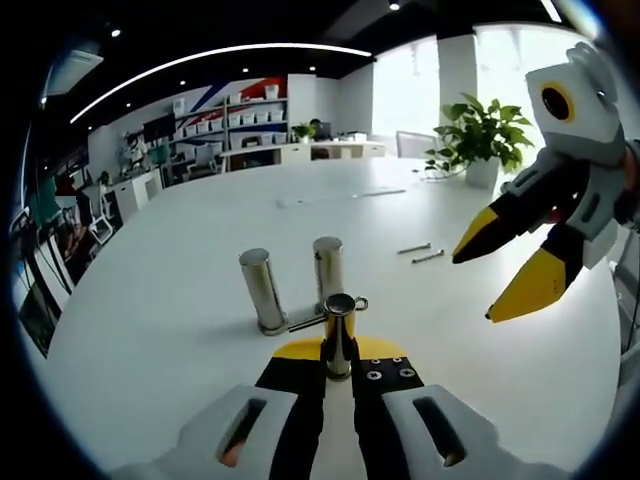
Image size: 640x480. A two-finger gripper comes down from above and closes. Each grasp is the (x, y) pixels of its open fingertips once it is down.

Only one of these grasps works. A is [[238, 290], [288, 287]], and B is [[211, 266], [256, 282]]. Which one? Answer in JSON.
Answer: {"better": "A", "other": "finger_hits_object"}

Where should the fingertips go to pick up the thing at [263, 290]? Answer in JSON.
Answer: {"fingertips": [[247, 327], [283, 267]]}

